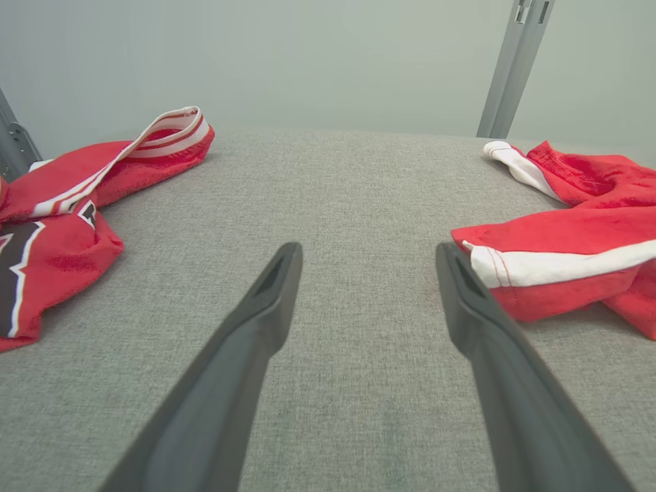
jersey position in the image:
column 24, row 231
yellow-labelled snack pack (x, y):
not found
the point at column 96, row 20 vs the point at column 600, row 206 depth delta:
14.7 inches
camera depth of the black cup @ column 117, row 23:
not in view
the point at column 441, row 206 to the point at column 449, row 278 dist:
7.5 inches
